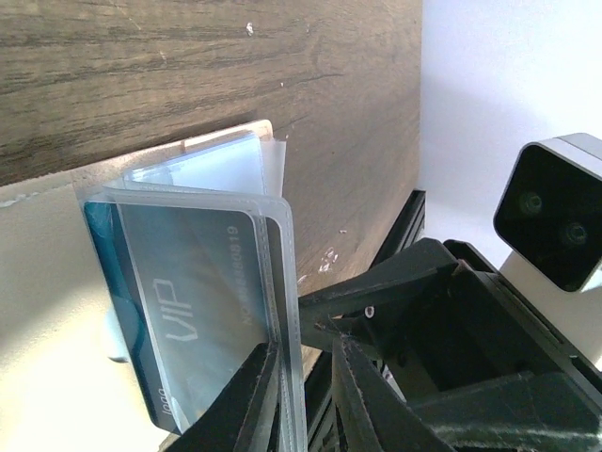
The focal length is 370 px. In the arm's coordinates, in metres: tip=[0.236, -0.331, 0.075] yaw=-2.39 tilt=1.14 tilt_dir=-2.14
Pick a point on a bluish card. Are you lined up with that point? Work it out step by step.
Bluish card: pixel (193, 311)
Spot straight below the gripper: (229, 343)
Error right in the image ≈ -0.003 m
Error up in the image ≈ 0.010 m
Image right, in the arm's axes = (cos(yaw), sin(yaw)) = (cos(-2.39), sin(-2.39)) = (-0.731, -0.683)
Image up, in the arm's axes = (-sin(yaw), cos(yaw)) = (0.683, -0.731)
Move = error right × image right + error up × image up = -0.003 × (-0.731, -0.683) + 0.010 × (0.683, -0.731) = (0.009, -0.005) m
New position = tip + move = (0.236, -0.331) + (0.009, -0.005) = (0.245, -0.336) m
Length of the move = √(0.009² + (-0.005)²) = 0.010 m
Lined up (within 0.02 m)? 0.010 < 0.02, so yes
